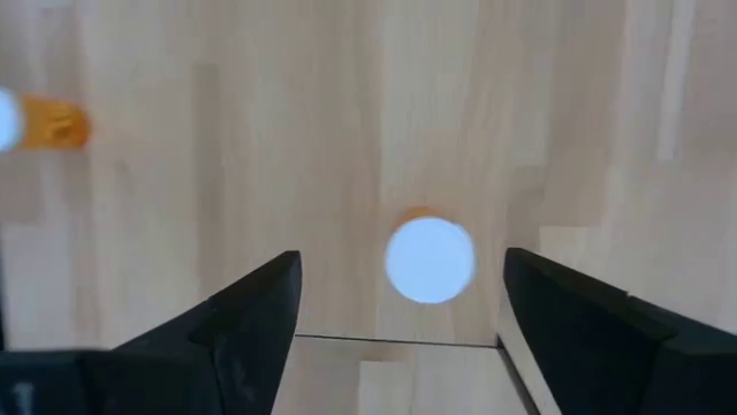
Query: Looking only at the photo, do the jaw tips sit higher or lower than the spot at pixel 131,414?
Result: higher
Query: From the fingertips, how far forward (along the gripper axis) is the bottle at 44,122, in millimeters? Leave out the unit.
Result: 180
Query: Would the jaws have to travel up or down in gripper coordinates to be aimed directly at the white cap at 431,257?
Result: down
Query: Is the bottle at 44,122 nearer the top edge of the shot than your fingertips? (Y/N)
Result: Y
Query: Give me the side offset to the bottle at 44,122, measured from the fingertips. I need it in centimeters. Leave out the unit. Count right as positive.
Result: -24.9
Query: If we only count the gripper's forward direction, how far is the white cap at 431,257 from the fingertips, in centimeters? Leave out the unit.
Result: 7.7
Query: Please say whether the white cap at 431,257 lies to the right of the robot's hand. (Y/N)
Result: Y
